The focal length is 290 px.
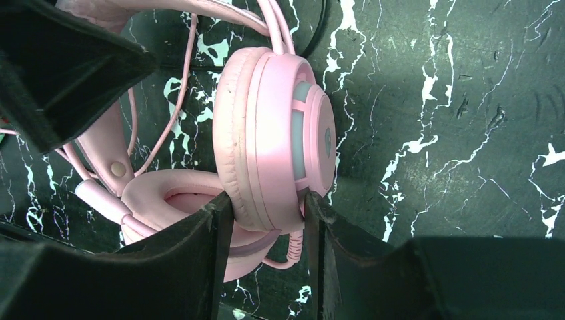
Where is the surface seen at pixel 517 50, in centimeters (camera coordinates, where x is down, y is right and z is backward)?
(-6.7, 13.9, -16.9)

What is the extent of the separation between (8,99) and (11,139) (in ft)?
0.938

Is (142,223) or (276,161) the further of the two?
(142,223)

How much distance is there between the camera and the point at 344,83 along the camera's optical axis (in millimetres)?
203

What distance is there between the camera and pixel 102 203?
176 mm

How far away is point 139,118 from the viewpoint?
263 mm

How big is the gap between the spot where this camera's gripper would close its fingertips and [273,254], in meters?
0.129

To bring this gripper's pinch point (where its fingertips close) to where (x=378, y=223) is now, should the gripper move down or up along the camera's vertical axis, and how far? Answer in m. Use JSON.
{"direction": "down", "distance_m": 0.029}

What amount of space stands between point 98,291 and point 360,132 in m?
0.190

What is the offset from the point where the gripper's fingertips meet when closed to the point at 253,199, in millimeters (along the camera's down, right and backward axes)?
(-1, -6, 13)

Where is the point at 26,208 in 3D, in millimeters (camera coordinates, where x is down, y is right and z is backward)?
(55, -312, -348)

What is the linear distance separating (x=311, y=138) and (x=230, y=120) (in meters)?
0.038

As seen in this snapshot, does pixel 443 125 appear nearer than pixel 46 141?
No

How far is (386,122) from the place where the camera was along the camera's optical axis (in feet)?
0.663

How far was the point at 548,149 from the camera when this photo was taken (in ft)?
0.585

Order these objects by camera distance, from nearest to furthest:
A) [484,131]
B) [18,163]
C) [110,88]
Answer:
[110,88] < [484,131] < [18,163]

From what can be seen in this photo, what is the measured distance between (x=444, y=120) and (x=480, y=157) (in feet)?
0.113

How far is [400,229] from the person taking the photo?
220 millimetres

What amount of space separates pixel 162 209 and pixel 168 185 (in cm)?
2.6

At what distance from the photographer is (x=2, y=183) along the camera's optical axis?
34.8cm

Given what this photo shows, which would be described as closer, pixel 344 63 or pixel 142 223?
pixel 142 223

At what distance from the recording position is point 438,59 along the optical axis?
0.182 m

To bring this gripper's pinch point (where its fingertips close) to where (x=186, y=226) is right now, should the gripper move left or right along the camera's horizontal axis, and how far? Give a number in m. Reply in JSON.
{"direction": "left", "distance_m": 0.024}

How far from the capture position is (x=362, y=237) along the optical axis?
8.4cm

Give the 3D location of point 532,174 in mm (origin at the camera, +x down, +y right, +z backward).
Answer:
(7, 161, -184)

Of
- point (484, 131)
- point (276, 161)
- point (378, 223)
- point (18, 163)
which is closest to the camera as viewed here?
point (276, 161)

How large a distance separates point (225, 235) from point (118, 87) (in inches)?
4.36
